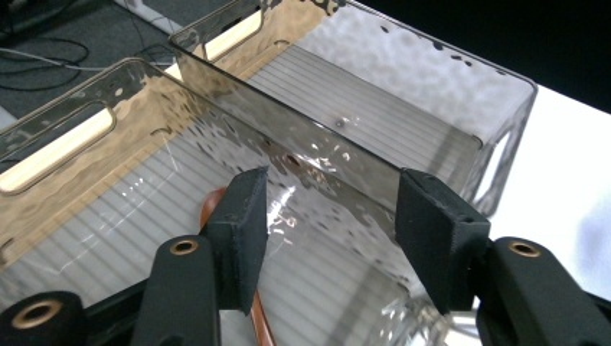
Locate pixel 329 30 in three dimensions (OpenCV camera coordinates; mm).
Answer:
(27, -148, 325)

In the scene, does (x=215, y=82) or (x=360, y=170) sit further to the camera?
(x=215, y=82)

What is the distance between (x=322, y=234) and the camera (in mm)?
242

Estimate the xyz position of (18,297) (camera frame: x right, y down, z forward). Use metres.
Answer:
(-0.188, 0.083, 0.204)

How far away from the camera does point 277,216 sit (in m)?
0.247

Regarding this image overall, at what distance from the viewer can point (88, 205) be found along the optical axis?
0.244 m

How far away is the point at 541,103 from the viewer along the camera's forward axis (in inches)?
13.92

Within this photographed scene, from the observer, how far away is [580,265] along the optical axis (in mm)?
248

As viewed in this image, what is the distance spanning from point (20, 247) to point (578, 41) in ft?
1.920

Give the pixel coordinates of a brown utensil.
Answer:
[216,202]

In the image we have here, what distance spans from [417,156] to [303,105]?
123 millimetres

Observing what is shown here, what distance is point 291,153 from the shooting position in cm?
19.6

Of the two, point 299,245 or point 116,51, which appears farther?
point 116,51

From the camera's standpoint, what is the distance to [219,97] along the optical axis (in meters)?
0.245

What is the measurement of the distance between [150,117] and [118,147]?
35 millimetres

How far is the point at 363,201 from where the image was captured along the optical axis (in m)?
0.183

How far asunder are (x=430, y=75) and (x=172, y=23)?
140.9 cm

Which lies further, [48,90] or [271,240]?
[48,90]
